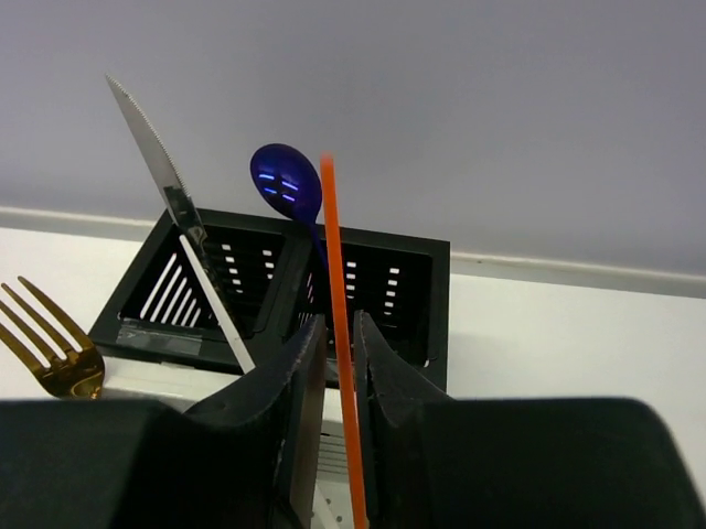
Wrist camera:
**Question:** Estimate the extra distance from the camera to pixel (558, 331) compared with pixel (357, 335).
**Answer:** 26.9cm

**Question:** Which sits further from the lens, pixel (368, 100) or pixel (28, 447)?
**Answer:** Pixel (368, 100)

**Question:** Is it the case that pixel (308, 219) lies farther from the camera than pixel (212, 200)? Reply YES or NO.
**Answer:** NO

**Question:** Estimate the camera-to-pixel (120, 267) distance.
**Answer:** 42.2cm

